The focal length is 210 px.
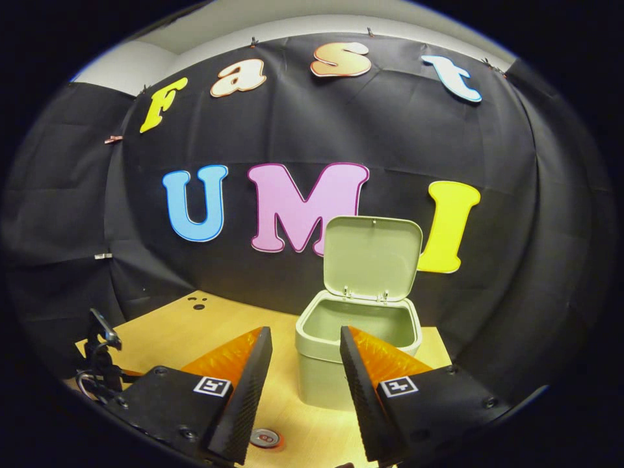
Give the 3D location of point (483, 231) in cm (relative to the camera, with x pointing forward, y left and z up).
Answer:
(46.0, -51.2, 1.6)

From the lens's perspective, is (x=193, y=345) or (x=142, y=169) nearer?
(x=193, y=345)

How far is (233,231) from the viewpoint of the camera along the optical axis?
2.178ft

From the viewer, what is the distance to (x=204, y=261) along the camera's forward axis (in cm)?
75.5

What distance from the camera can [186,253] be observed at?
75.2 centimetres

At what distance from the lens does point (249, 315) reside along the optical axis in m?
0.748

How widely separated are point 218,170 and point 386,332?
2.360ft

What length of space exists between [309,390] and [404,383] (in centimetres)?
34.1

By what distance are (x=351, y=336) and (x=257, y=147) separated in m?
0.607

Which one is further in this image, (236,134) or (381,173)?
(236,134)

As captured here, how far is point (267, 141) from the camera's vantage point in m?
0.551

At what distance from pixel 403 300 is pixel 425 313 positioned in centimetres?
32.4

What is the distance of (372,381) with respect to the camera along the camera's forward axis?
0.071m

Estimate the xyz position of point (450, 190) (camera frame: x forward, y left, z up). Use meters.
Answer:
(0.459, -0.374, 0.137)

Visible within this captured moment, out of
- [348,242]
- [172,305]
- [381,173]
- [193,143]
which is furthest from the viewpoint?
[172,305]

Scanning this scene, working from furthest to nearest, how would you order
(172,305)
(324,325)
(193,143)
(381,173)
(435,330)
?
1. (172,305)
2. (435,330)
3. (193,143)
4. (381,173)
5. (324,325)

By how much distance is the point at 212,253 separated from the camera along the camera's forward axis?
72.5cm

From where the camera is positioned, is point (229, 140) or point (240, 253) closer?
point (229, 140)

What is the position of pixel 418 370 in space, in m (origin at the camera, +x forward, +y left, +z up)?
(0.074, -0.056, -0.079)

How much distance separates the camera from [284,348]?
561mm

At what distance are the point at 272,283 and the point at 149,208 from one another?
2.082 ft

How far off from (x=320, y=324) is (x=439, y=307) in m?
0.447

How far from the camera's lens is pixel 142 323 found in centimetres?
53.7
